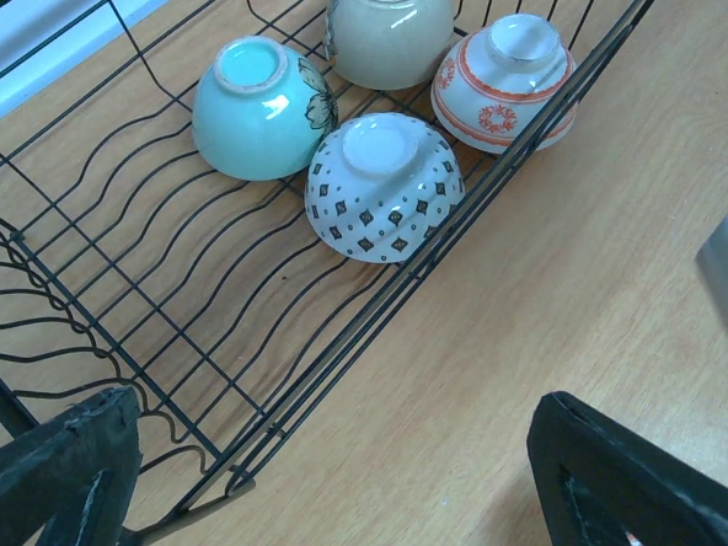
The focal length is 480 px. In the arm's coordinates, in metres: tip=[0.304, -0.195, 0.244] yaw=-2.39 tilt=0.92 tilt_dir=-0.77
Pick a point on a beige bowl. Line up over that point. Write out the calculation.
Beige bowl: pixel (390, 23)
Where the gripper would land: (355, 467)
Offset right in the picture ≈ 0.031 m
Offset up in the picture ≈ 0.308 m
Picture right, in the arm's axes = (cos(yaw), sin(yaw)) = (cos(-2.39), sin(-2.39)) = (-0.731, -0.683)
Picture up, in the arm's axes = (-sin(yaw), cos(yaw)) = (0.683, -0.731)
Move = offset right × picture right + offset up × picture up = 0.031 × (-0.731, -0.683) + 0.308 × (0.683, -0.731) = (0.188, -0.246) m
New position = tip + move = (0.304, -0.195) + (0.188, -0.246) = (0.492, -0.441) m
Length of the move = √(0.188² + (-0.246)²) = 0.310 m
Lined up already (within 0.02 m)? 0.310 ≥ 0.02, so no
